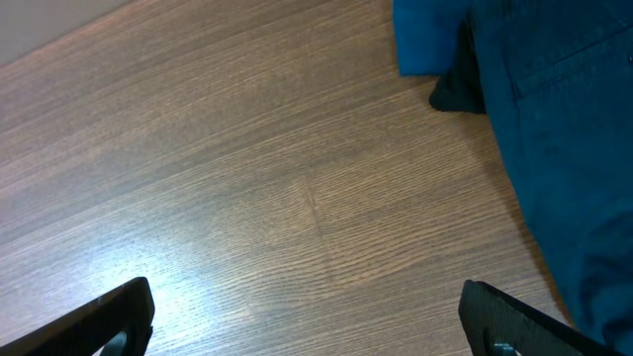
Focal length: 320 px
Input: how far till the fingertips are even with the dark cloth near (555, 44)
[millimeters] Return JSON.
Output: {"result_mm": 171}
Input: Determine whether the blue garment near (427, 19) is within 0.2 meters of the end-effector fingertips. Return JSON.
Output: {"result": false}
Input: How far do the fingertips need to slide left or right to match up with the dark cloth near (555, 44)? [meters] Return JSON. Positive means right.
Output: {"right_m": 0.169}
